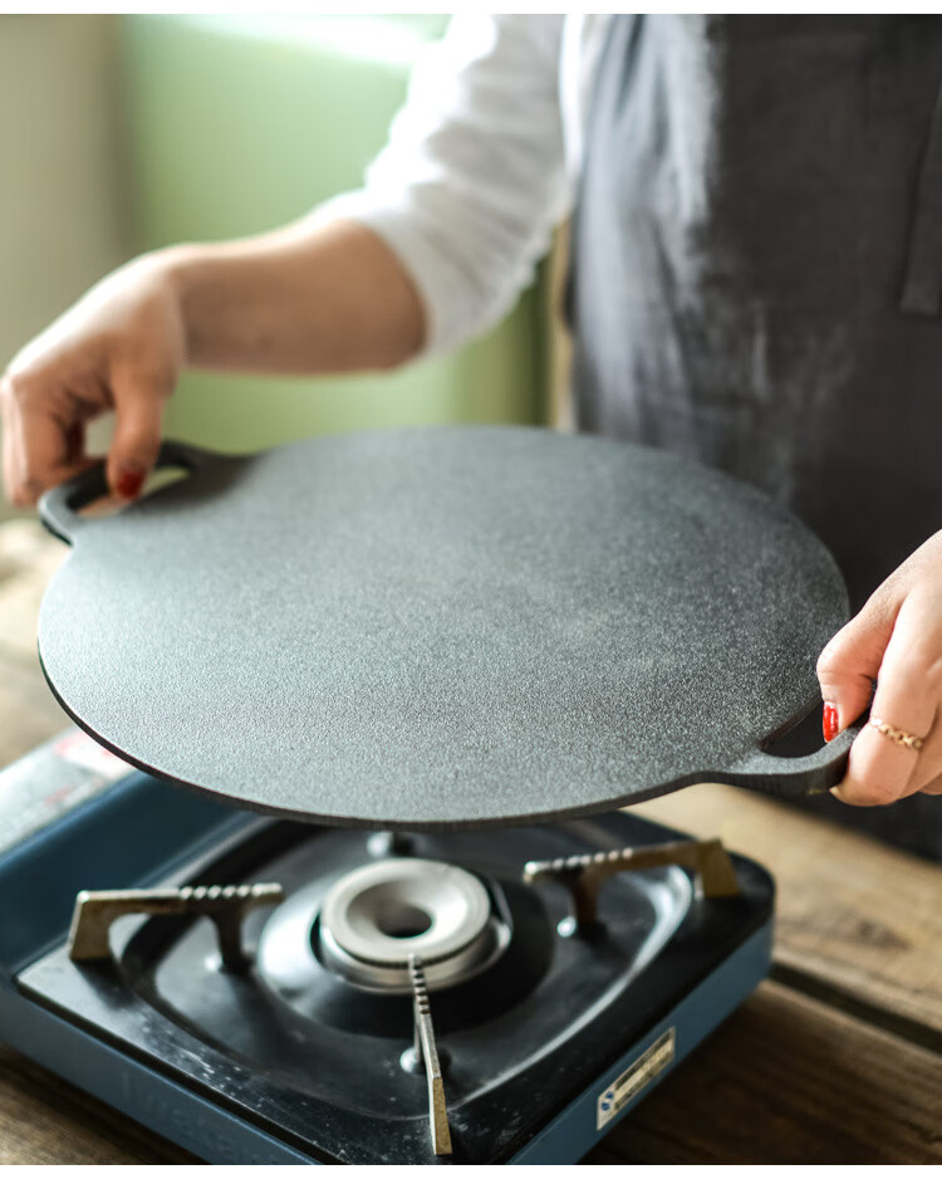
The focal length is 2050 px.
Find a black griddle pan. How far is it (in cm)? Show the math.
Location: (441, 627)
Edges: (45, 621), (830, 634)
Apparent span = sqrt((830 - 45)^2 + (634 - 621)^2) = 785 px
True span: about 33.0 cm
Distance = focal length * true span / apparent span = 2050 * 33.0 / 785 = 86.2 cm
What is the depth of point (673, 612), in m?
0.869
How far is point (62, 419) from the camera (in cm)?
105.3
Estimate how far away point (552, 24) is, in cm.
115.1
